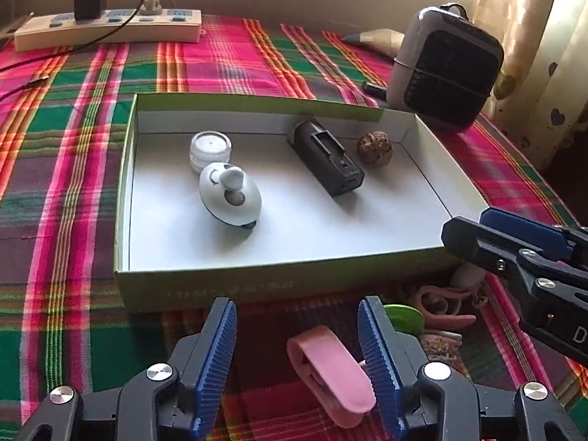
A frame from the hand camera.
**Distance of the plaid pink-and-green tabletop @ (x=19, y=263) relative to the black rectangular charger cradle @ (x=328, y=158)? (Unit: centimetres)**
Roughly 20.7 centimetres

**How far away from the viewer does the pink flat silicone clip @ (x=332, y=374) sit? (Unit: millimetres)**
Roughly 132 millimetres

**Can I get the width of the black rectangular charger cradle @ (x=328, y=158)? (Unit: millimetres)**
Roughly 30 millimetres

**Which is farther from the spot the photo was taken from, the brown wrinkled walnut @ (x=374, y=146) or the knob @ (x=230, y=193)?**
The brown wrinkled walnut

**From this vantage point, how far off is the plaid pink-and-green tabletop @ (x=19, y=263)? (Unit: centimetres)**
Roughly 14.1 centimetres

